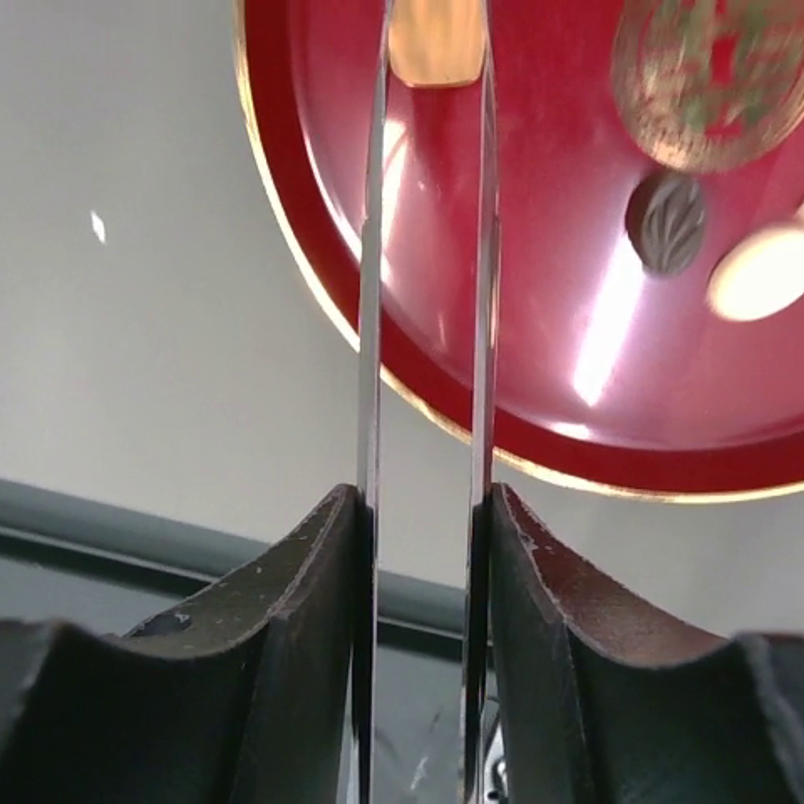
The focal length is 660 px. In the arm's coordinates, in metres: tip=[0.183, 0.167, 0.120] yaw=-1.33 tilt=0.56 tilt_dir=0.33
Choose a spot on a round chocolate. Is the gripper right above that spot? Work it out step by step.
Round chocolate: pixel (665, 210)
Spot straight below the gripper: (442, 377)
Offset right in the image ≈ 0.074 m
Offset up in the image ≈ 0.061 m
Image right, in the arm's axes = (cos(yaw), sin(yaw)) = (cos(-1.33), sin(-1.33)) = (0.238, -0.971)
Image up, in the arm's axes = (-sin(yaw), cos(yaw)) = (0.971, 0.238)
Move = offset right × image right + offset up × image up = 0.074 × (0.238, -0.971) + 0.061 × (0.971, 0.238) = (0.077, -0.057) m
Target = tip + move = (0.183, 0.167) + (0.077, -0.057) = (0.260, 0.110) m
Distance to move = √(0.077² + (-0.057)²) = 0.096 m
Lined up (within 0.02 m)? 0.096 ≥ 0.02, so no
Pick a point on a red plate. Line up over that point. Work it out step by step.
Red plate: pixel (632, 392)
Spot straight below the gripper: (442, 377)
Offset right in the image ≈ 0.074 m
Offset up in the image ≈ -0.007 m
Image right, in the arm's axes = (cos(yaw), sin(yaw)) = (cos(-1.33), sin(-1.33)) = (0.238, -0.971)
Image up, in the arm's axes = (-sin(yaw), cos(yaw)) = (0.971, 0.238)
Move = offset right × image right + offset up × image up = 0.074 × (0.238, -0.971) + (-0.007) × (0.971, 0.238) = (0.011, -0.074) m
Target = tip + move = (0.183, 0.167) + (0.011, -0.074) = (0.194, 0.093) m
Distance to move = √(0.011² + (-0.074)²) = 0.075 m
Lined up already (within 0.02 m)? 0.075 ≥ 0.02, so no
